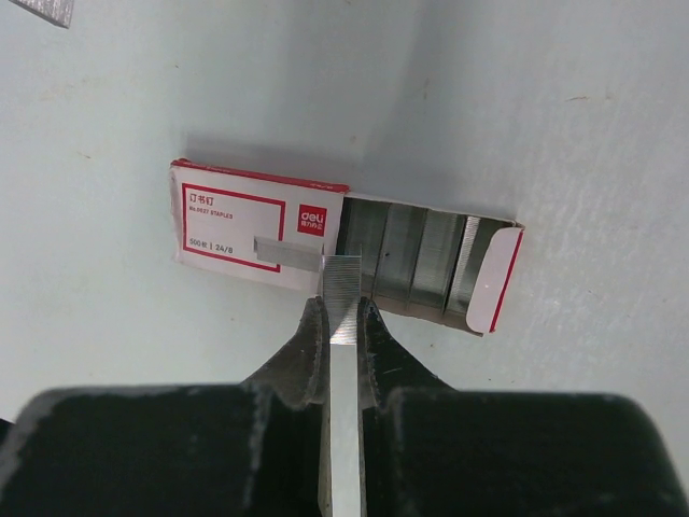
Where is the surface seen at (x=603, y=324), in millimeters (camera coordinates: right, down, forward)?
(86, 22, 141)

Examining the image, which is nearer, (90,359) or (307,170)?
(307,170)

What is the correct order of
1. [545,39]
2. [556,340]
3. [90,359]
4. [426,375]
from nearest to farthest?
[426,375] → [545,39] → [556,340] → [90,359]

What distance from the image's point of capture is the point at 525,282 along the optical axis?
0.474ft

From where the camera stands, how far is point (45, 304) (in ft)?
0.683

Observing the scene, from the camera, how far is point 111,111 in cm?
16.8

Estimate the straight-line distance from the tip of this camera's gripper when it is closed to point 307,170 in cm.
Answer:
5.2

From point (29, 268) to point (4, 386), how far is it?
0.083 m

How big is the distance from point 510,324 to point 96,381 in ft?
0.663

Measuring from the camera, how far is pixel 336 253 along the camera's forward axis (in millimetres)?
148

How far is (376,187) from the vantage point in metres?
0.148

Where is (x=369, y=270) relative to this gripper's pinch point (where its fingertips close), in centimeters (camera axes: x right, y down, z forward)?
(0.8, -1.3, 0.0)

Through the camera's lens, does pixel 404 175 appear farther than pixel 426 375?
Yes

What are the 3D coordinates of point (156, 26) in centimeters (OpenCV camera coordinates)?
(-7.1, -8.6, 15.3)

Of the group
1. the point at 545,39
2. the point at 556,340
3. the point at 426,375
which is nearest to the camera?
the point at 426,375

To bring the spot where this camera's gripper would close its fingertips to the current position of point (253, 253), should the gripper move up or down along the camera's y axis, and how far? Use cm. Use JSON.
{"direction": "up", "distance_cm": 2.0}

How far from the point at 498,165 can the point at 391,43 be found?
5.2 cm

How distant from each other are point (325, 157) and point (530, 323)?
93 mm

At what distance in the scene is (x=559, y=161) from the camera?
13.1 centimetres

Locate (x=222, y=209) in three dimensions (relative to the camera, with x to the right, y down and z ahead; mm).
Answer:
(-47, -19, 155)

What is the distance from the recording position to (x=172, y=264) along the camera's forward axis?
180 mm

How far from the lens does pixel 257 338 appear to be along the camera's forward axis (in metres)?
0.180

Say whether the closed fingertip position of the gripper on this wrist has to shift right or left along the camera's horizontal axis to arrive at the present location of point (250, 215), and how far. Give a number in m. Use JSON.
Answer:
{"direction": "left", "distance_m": 0.035}

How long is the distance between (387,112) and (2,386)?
26.0cm

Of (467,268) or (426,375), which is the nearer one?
(426,375)

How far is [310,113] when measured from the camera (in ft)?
0.483

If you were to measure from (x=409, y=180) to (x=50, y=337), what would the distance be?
0.656 ft
